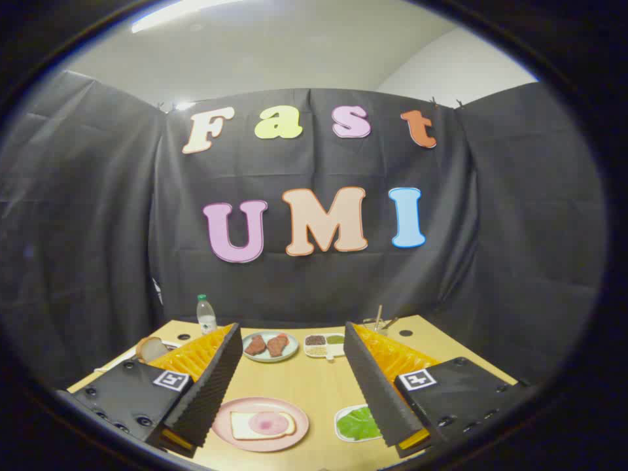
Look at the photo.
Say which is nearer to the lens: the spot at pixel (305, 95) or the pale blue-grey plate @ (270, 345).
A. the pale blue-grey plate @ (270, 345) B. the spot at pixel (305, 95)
A
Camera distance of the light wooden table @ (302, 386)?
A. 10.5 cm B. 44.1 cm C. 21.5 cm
B
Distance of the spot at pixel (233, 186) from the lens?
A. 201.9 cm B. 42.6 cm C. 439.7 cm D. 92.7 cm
D
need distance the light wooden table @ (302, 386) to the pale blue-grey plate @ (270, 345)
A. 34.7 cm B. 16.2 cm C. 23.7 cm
C
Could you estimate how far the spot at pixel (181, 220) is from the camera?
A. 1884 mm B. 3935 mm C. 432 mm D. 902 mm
D
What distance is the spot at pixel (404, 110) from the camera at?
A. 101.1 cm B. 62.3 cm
A
